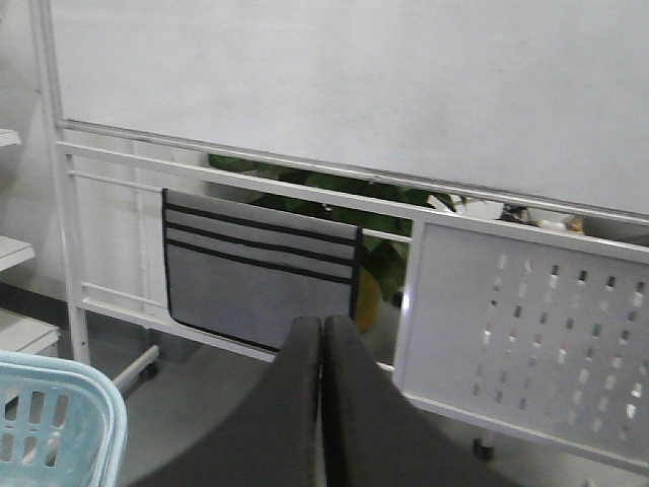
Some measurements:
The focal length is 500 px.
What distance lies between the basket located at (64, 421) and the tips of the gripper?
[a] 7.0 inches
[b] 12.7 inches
b

